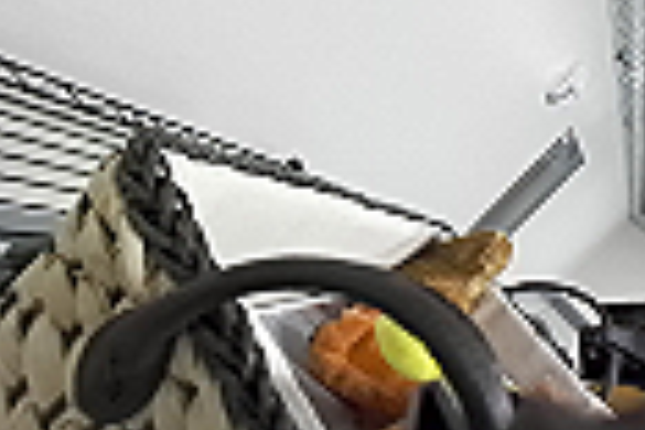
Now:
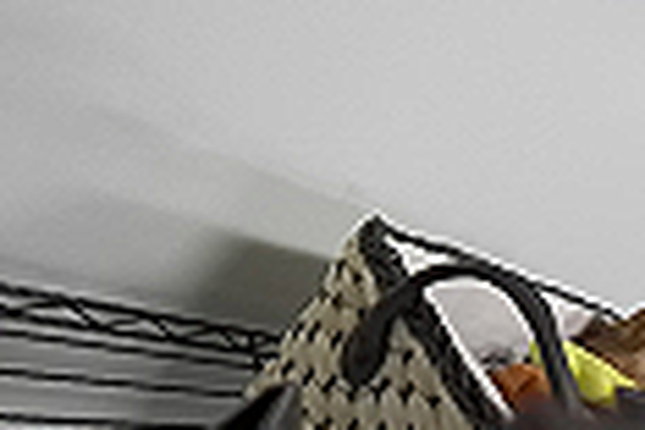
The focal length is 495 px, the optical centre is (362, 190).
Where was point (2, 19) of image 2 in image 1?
out of view
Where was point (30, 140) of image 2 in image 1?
out of view
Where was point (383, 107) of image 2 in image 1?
out of view
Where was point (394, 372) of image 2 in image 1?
moved
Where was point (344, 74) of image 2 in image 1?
out of view
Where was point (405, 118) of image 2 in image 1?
out of view
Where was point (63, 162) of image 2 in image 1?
out of view
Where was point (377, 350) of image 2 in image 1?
moved
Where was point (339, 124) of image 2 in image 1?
out of view
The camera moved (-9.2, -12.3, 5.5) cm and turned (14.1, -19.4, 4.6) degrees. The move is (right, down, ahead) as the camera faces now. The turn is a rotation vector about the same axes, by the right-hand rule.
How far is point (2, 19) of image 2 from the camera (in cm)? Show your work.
Match in image 1: out of view, so can't triangulate
Depth: about 30.5 cm
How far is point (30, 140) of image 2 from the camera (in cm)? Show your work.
Match in image 1: out of view, so can't triangulate
Depth: about 34.2 cm
